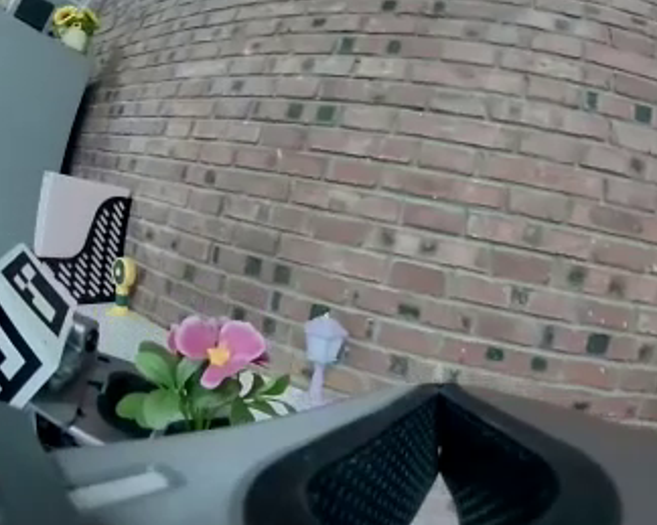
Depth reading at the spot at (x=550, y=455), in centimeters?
5.3 centimetres
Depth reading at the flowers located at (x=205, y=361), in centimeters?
19.9 centimetres
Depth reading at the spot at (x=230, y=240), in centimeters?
73.9 centimetres
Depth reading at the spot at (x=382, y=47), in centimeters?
57.4 centimetres
